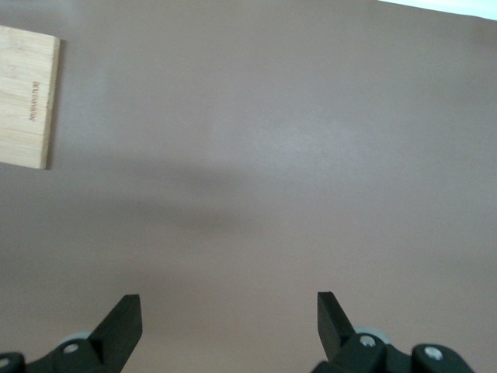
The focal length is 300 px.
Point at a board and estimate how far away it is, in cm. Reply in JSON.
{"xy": [28, 54], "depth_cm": 52.8}
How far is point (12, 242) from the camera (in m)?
0.58
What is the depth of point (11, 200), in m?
0.57
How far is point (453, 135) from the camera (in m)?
0.54
